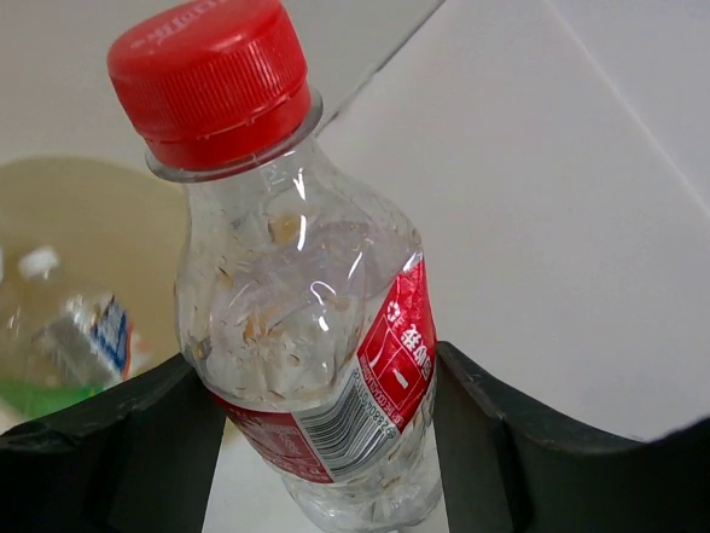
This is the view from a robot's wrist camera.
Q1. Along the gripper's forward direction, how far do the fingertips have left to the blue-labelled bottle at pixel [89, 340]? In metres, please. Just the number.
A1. 0.127

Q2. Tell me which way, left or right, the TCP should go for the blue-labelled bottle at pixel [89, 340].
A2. left

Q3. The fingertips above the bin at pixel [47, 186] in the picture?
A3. no

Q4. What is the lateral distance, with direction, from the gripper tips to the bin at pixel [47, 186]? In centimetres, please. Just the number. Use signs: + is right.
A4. -20.6

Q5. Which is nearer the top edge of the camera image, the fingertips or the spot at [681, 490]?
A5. the fingertips

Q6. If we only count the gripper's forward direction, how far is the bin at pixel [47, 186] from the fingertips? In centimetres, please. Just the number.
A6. 18.3

